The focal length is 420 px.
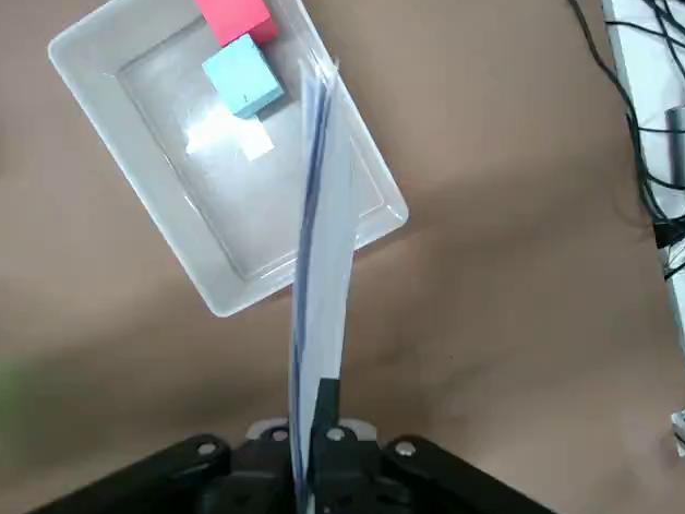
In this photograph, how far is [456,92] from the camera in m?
0.508

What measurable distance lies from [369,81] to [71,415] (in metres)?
0.625

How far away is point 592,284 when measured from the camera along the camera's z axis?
55.8cm

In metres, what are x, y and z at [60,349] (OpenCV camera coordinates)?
(-0.397, 0.131, 0.589)

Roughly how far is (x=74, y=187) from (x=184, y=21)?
0.249 meters

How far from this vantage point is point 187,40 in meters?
0.499

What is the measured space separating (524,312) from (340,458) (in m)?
0.531

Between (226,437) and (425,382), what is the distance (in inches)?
11.92

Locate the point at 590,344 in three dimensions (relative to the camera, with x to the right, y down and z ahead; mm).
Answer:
(342, 120, 576)

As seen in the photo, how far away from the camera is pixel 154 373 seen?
595 mm

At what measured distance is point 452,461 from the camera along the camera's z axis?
0.321ft

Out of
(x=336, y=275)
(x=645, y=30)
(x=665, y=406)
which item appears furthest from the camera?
(x=665, y=406)

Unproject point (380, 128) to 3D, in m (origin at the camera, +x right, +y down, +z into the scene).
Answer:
(0.046, -0.157, 0.518)

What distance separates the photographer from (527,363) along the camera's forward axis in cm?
58.4

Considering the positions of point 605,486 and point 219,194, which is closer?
point 219,194

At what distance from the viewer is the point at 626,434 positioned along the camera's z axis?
1.986 ft

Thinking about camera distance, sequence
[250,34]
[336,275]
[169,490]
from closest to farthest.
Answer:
[169,490]
[336,275]
[250,34]

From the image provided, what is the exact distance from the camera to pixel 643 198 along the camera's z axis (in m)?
0.531

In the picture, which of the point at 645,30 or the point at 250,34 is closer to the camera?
the point at 250,34

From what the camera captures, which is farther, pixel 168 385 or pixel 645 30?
pixel 168 385

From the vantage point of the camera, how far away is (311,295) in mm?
135

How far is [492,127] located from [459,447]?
450mm

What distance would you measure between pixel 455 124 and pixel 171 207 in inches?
13.78
